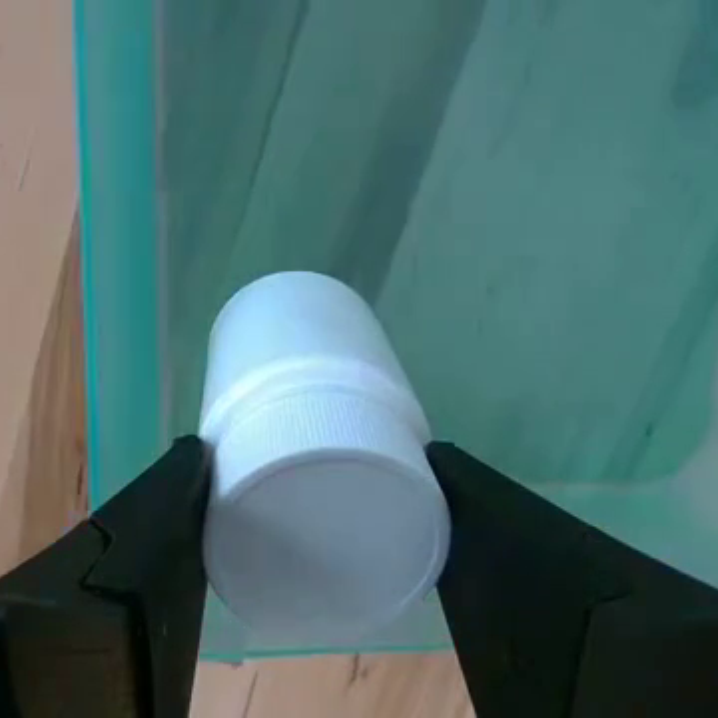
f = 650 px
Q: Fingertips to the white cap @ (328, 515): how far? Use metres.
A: 0.021
